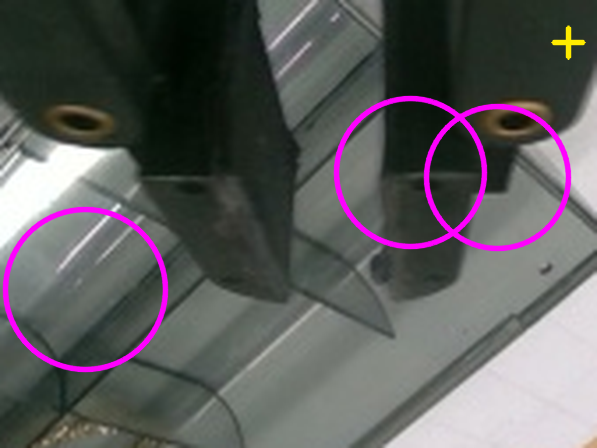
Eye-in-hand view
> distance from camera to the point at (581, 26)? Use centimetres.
I'd estimate 6.3 centimeters.
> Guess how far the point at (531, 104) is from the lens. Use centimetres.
Looks like 7.5 centimeters.
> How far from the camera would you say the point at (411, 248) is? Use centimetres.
About 10.3 centimeters from the camera.
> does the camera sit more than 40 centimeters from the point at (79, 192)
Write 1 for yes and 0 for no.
0
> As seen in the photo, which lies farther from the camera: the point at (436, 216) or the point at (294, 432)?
The point at (294, 432) is farther.
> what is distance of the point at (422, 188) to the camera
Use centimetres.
Around 8.7 centimeters.
